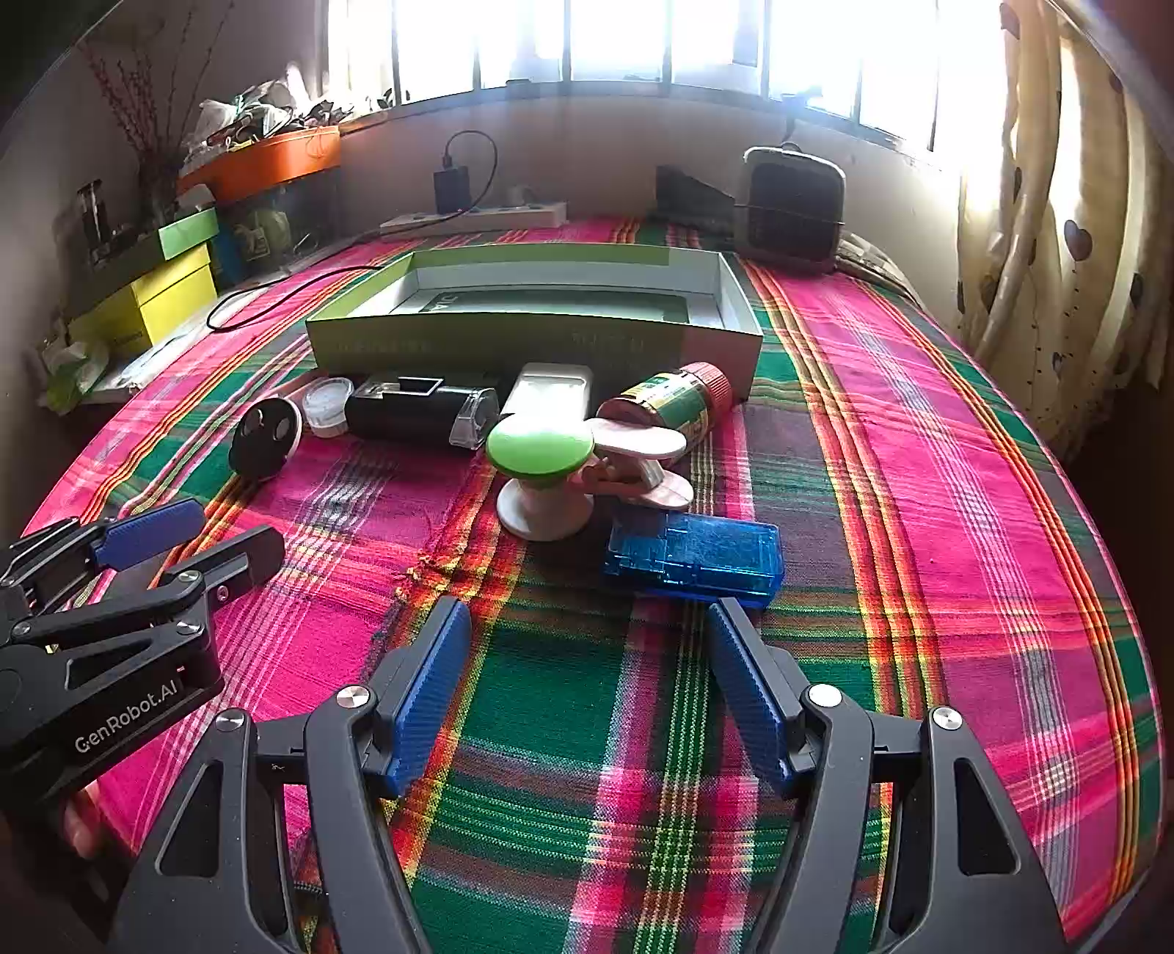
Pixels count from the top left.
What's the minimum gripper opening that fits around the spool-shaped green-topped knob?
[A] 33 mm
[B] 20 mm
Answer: [A]
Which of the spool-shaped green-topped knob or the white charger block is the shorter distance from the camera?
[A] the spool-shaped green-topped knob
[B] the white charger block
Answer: [A]
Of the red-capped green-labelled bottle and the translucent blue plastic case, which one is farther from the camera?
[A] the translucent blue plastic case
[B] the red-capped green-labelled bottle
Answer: [B]
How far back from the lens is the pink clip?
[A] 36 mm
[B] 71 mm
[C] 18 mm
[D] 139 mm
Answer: [D]
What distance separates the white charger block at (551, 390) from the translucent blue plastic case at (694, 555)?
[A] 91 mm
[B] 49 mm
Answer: [A]
